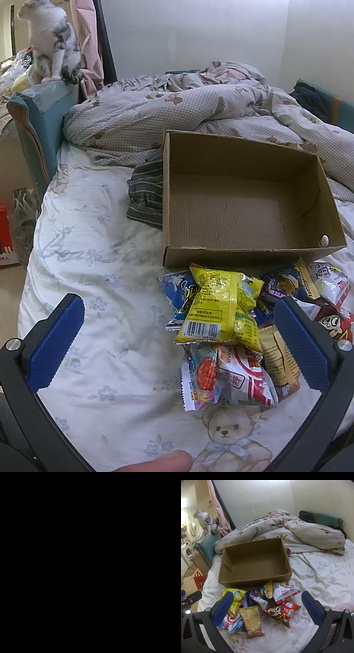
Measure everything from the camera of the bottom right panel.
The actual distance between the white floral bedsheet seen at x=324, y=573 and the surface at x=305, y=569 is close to 9.4 cm.
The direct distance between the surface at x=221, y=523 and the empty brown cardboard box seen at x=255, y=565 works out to 93.1 cm.
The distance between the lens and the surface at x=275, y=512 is 136.7 cm.
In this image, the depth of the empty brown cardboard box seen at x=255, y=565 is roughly 41.1 cm.
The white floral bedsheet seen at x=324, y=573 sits 31.0 cm from the camera.
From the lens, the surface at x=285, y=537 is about 57.0 cm away.
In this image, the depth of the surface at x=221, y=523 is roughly 88.2 cm.
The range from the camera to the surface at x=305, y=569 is 36.0 cm.
